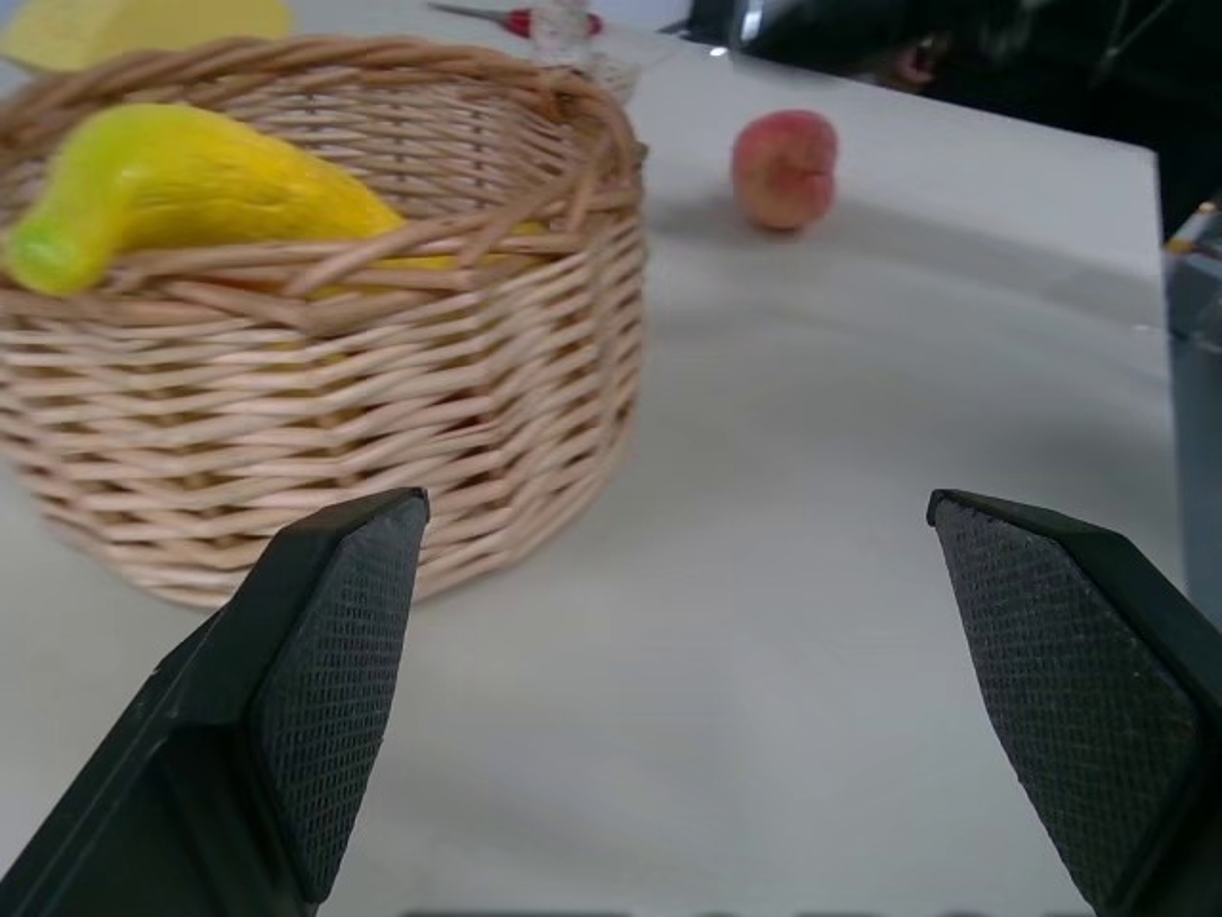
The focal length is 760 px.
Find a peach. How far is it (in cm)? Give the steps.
Pixel: (781, 169)
Edge pixels: (784, 111), (784, 232)
Span in the image = 232 - 111 = 121 px
True span ≈ 6.0 cm
Depth = focal length · true span / span in the image = 760 · 6.0 / 121 = 37.7 cm
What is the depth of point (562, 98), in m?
0.255
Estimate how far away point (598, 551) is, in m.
0.233
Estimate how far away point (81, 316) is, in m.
0.148
